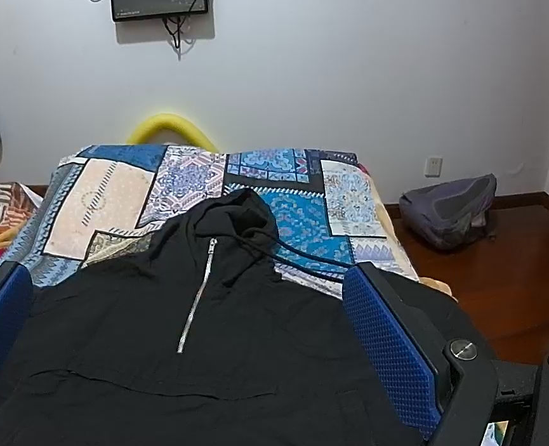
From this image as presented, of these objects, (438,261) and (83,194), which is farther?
(438,261)

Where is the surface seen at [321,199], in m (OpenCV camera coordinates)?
(0.105, -0.050, 0.873)

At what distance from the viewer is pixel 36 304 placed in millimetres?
486

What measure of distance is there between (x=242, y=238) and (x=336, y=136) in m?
1.190

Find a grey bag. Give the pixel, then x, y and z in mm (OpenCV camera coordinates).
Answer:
(447, 210), at (735, -28, 1546)

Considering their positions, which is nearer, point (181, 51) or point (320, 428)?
point (320, 428)

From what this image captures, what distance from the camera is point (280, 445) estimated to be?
326mm

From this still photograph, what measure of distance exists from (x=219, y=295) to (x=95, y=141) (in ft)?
4.493

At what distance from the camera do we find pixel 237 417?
0.357m

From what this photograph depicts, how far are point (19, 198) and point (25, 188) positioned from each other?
0.050 meters

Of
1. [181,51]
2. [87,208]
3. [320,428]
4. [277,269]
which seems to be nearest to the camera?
[320,428]

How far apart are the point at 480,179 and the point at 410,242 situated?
16.76 inches

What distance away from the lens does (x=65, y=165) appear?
32.43 inches

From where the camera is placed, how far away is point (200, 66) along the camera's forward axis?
4.884 ft

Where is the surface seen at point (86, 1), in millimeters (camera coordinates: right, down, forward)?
(-752, -916, 1296)

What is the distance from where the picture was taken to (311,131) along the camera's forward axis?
5.471 ft

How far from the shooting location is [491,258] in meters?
1.565

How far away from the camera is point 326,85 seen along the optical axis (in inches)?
61.98
